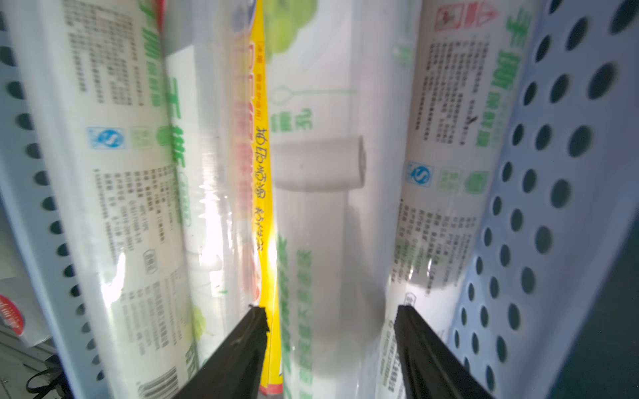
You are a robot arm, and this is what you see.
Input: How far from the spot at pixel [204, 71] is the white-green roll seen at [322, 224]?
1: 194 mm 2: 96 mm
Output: 2
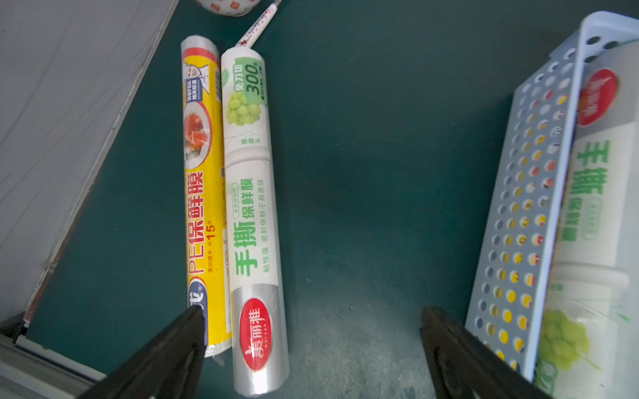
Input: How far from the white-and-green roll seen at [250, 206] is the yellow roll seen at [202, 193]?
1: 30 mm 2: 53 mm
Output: 2
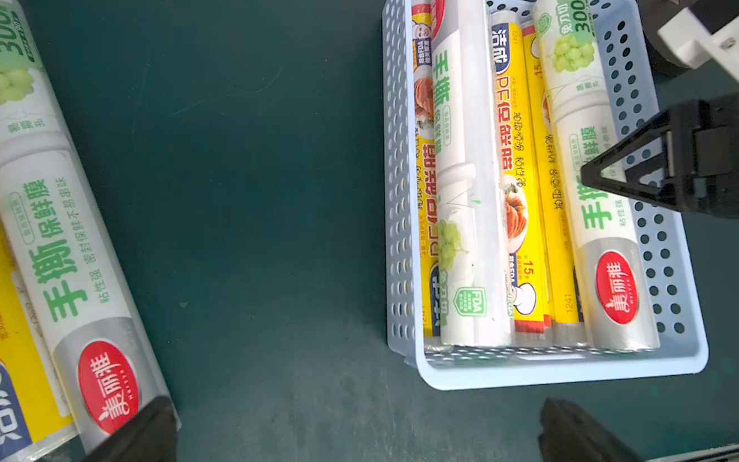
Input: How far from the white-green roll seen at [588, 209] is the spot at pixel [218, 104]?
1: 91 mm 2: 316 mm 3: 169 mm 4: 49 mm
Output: 2
